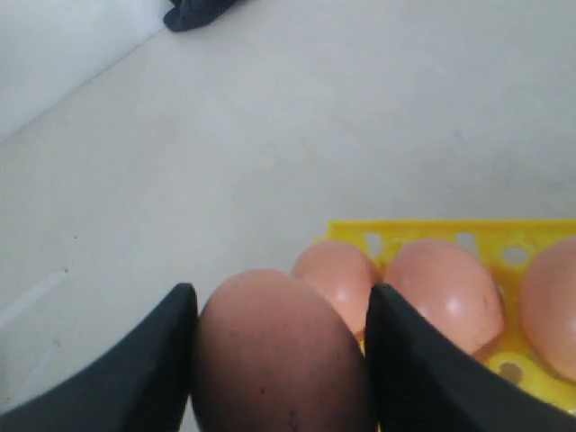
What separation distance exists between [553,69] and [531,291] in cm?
20.9

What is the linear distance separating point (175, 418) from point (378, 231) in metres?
0.17

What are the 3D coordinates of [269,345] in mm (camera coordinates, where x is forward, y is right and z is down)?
(87, -3, 29)

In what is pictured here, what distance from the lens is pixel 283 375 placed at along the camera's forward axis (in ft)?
0.27

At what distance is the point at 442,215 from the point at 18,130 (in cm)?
68.8

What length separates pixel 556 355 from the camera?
14.7 cm

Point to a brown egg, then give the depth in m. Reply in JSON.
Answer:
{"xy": [275, 355], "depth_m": 0.086}

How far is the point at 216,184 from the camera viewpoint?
38.7 cm

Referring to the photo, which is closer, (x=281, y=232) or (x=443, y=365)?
(x=443, y=365)

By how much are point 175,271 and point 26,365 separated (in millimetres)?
135

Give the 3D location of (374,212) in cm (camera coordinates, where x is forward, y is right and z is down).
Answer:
(28.9, 5.7, 0.9)

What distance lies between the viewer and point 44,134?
2.117 feet

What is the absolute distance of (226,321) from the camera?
9.4cm

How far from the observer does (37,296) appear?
392 millimetres

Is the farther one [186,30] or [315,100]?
[186,30]

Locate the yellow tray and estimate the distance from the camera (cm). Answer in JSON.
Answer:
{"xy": [423, 229], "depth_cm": 23.5}

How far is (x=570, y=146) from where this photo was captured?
25.9 cm

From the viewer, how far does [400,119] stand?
33.8 cm

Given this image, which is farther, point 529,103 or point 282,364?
point 529,103
